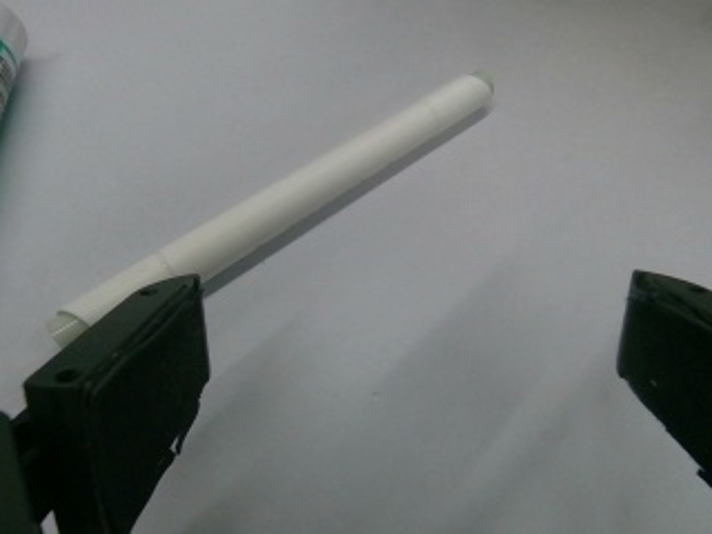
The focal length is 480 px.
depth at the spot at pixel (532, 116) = 166 millimeters
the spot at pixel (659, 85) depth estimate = 178 millimeters
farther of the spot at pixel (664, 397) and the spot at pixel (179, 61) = the spot at pixel (179, 61)
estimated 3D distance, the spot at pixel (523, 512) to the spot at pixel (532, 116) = 125 millimeters
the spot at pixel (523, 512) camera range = 106 millimeters
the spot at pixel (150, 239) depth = 135 millimeters
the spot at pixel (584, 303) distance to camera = 132 millimeters
